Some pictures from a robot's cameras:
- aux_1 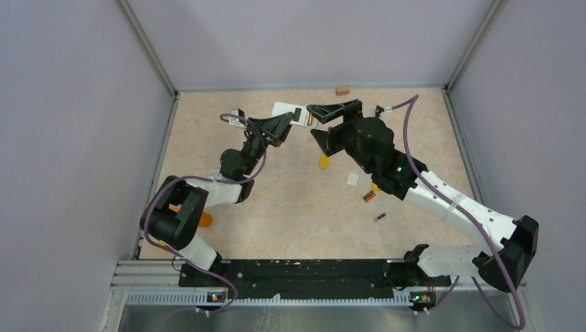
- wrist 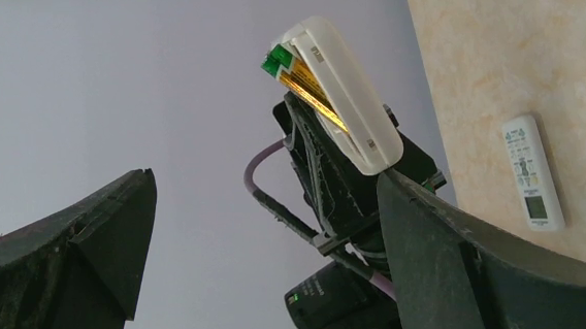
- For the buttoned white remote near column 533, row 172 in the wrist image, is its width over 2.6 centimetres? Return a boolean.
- True
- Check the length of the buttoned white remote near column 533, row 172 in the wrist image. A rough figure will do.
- 13 centimetres.
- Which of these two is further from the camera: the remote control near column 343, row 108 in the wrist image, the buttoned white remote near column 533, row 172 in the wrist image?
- The buttoned white remote.
